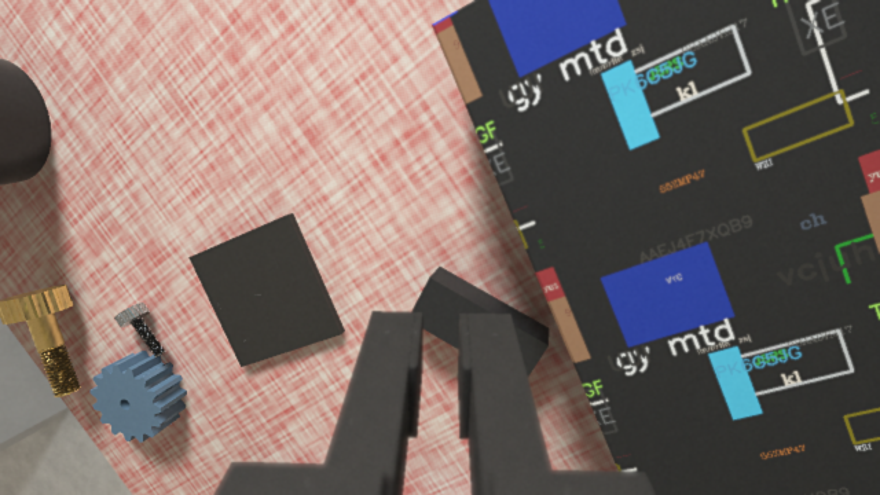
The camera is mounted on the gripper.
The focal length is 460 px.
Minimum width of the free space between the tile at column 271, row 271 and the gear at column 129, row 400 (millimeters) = 42
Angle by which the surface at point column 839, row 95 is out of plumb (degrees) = 90
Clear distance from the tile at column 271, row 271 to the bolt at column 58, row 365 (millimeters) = 79
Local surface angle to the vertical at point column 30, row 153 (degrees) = 8
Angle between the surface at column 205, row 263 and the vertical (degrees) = 90
